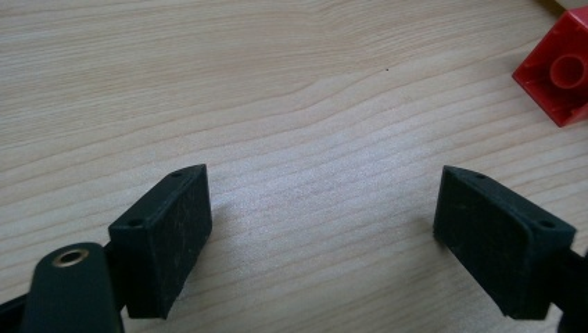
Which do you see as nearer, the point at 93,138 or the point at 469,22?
the point at 93,138

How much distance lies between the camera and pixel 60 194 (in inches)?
4.27

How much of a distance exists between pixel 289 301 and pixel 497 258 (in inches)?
2.26

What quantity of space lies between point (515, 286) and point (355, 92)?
0.306 feet

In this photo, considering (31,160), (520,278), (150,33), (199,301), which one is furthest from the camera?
(150,33)

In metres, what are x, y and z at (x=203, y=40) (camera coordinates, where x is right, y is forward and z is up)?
(-0.045, 0.147, 0.062)

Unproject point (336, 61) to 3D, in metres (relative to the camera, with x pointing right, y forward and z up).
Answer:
(0.020, 0.141, 0.049)

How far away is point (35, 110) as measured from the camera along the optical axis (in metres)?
0.126

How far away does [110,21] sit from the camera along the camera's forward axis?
0.154 meters

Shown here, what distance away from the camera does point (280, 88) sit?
0.133 m

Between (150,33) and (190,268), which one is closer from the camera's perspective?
(190,268)

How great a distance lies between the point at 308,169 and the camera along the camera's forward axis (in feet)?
0.374

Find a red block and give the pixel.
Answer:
(565,77)

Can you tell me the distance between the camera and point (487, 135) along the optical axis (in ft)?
0.400

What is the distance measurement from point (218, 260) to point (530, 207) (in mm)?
85

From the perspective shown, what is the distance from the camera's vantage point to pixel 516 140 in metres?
0.121

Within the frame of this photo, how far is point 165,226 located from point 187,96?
0.270 ft

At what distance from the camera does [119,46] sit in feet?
0.476
